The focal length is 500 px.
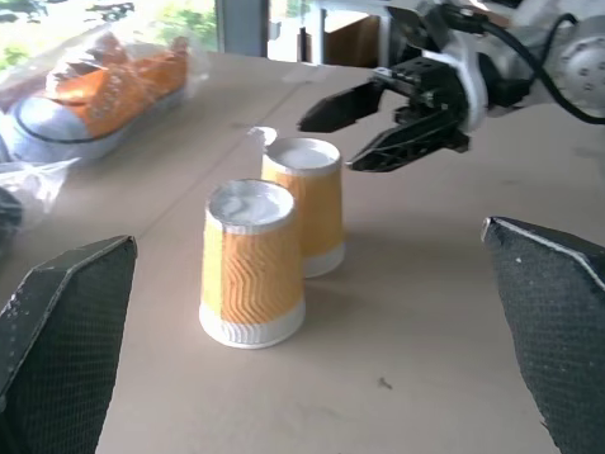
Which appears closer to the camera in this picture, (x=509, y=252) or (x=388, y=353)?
(x=509, y=252)

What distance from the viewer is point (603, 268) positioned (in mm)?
73

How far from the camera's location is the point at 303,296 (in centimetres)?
33.4

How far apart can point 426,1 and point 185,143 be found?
11.93 inches

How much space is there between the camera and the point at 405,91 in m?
0.380

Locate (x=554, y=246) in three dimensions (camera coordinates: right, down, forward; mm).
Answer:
(40, 3, 81)

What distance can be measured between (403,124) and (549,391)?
0.977 feet

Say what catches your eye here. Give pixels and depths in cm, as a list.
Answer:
- table (392, 422): 27.3 cm

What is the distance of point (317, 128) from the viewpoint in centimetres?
40.5

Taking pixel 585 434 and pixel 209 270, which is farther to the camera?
pixel 209 270

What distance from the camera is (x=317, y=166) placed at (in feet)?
1.135

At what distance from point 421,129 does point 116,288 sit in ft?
1.015

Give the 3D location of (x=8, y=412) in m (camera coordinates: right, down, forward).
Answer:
(-0.034, 0.022, 0.056)

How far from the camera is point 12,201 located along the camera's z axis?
0.374 meters

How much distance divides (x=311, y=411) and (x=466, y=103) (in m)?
0.236

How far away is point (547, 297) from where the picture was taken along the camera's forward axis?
83mm

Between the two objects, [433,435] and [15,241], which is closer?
[433,435]

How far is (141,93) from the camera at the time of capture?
1.813 ft
